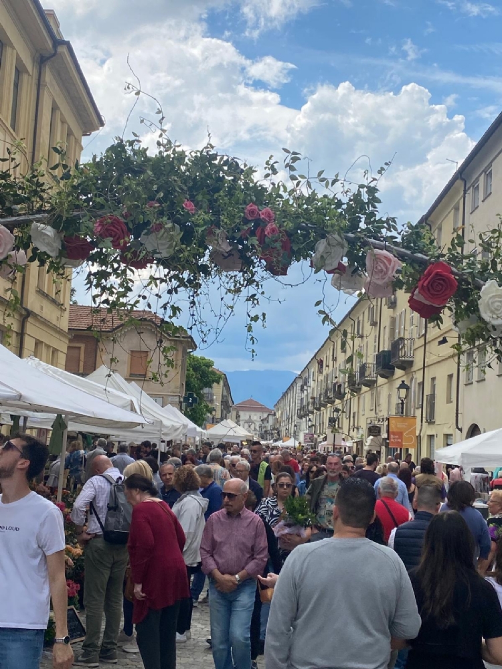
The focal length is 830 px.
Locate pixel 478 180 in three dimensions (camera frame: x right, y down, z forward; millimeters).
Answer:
(8133, -5498, 29719)

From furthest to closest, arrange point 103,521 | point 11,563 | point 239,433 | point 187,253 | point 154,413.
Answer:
point 239,433 → point 154,413 → point 103,521 → point 187,253 → point 11,563

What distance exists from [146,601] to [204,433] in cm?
2686

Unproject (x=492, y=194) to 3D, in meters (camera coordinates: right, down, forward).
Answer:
(8.07, -4.68, 27.69)

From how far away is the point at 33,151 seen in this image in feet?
75.3

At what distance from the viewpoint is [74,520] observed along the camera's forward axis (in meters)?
8.14

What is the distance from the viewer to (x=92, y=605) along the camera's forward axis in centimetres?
822

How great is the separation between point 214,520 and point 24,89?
1822 centimetres

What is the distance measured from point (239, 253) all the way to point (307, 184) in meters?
0.70

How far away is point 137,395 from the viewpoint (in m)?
20.3

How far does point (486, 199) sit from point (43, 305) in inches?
597

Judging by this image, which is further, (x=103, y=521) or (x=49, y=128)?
(x=49, y=128)

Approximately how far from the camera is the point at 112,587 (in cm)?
849

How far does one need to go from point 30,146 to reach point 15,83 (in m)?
1.76

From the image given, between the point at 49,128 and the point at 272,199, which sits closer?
the point at 272,199

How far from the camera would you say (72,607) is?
28.5ft

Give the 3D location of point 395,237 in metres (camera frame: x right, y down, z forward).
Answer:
(1.07, -0.72, 6.18)

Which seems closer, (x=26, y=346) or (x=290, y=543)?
(x=290, y=543)

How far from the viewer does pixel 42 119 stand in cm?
2327

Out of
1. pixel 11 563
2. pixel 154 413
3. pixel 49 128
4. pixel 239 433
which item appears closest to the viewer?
pixel 11 563

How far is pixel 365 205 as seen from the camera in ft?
19.8

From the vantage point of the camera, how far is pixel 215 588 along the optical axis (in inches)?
277

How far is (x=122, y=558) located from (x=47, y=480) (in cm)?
768
